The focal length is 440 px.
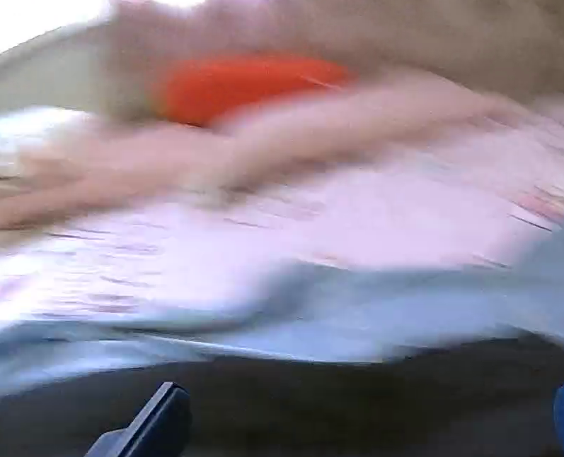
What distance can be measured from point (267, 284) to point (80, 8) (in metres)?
1.087

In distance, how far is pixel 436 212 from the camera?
1.714ft

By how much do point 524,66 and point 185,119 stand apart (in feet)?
3.263

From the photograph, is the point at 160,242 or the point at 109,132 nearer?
the point at 160,242

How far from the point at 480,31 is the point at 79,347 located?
1.255m

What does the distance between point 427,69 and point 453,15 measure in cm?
18.9

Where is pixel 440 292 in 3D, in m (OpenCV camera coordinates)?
(0.144, 0.058, 0.375)

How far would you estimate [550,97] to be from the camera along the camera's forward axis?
3.580 feet

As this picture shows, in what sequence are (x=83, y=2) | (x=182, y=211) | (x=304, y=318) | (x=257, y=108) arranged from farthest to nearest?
(x=83, y=2)
(x=257, y=108)
(x=182, y=211)
(x=304, y=318)

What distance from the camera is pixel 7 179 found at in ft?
2.755

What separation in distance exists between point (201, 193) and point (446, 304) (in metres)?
0.511

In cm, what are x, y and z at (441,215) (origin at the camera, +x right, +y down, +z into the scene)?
(19.7, -1.7, 51.5)

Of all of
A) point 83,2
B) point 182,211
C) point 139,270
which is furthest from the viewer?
point 83,2

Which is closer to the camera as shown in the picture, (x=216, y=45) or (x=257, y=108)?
(x=257, y=108)

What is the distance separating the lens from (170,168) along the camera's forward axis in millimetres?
861

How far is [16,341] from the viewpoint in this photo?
40.8 cm

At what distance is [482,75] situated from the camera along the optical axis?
3.743 ft

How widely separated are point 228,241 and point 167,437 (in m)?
0.460

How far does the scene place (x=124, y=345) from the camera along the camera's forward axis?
0.392 meters

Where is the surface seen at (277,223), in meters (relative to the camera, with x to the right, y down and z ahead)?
(-0.007, -0.007, 0.587)

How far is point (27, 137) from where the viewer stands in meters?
0.834

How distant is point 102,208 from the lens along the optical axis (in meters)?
0.810

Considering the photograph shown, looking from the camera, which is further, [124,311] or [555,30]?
[555,30]
